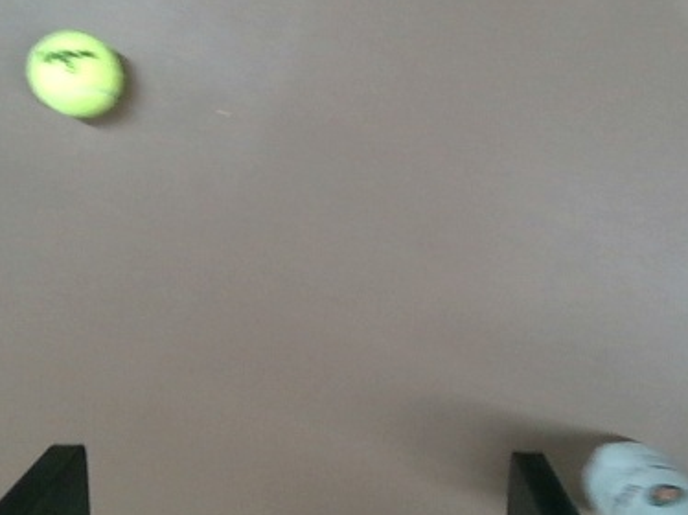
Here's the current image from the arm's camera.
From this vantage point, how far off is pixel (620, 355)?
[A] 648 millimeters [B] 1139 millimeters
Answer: A
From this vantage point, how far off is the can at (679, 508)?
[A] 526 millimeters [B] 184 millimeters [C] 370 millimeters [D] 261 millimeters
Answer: A
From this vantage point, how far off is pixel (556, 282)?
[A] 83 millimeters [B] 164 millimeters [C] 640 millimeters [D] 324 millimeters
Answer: C
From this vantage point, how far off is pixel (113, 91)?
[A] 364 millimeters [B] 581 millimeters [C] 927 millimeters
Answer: B
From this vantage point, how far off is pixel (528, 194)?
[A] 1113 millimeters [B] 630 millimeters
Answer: B
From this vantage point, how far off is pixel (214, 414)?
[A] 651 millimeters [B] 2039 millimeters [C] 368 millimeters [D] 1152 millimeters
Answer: A
